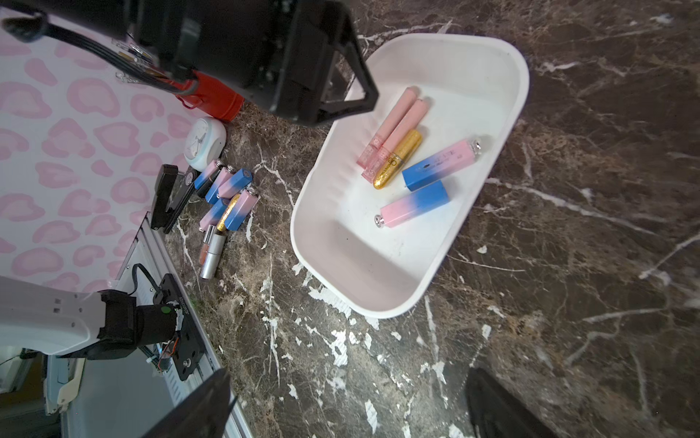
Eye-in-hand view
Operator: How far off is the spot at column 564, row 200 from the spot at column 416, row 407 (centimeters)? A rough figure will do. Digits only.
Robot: 22
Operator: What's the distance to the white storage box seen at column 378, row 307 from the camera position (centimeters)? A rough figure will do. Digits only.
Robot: 22
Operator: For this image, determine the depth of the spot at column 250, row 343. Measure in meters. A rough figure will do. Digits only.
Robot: 0.37
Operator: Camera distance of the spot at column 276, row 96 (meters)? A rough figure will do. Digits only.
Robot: 0.14
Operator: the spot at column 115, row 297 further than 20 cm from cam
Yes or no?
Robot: yes
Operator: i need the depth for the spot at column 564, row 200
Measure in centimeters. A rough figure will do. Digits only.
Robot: 21
